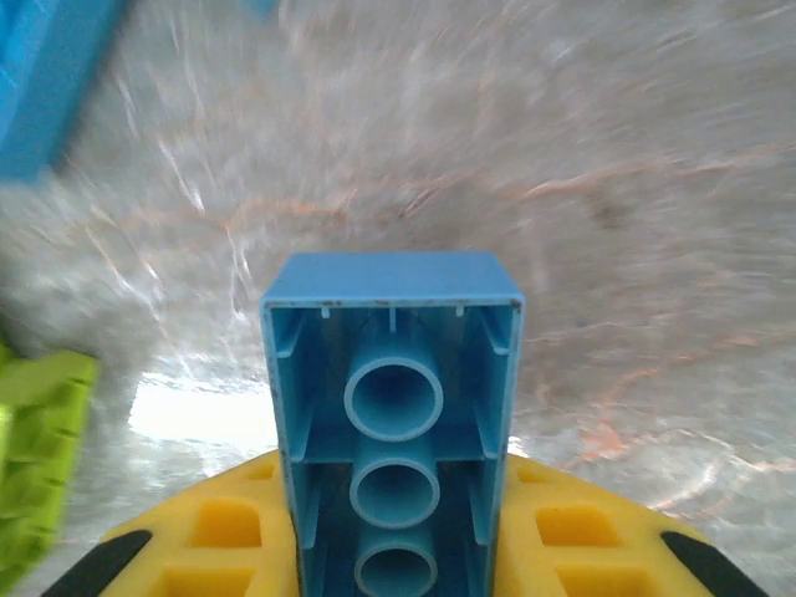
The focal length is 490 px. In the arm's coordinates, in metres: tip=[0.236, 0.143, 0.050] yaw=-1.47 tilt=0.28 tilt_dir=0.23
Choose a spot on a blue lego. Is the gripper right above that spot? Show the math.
Blue lego: pixel (394, 411)
Where the gripper would land: (405, 477)
Gap right in the picture ≈ -0.001 m
Gap up in the picture ≈ 0.024 m
Picture right, in the arm's axes = (cos(yaw), sin(yaw)) = (cos(-1.47), sin(-1.47)) = (0.101, -0.995)
Picture up, in the arm's axes = (-sin(yaw), cos(yaw)) = (0.995, 0.101)
Move = gap right × picture right + gap up × picture up = -0.001 × (0.101, -0.995) + 0.024 × (0.995, 0.101) = (0.024, 0.003) m
Goal = tip + move = (0.236, 0.143) + (0.024, 0.003) = (0.260, 0.146) m
Length of the move = √(0.024² + 0.003²) = 0.024 m
Lined up (within 0.02 m)? 0.024 ≥ 0.02, so no
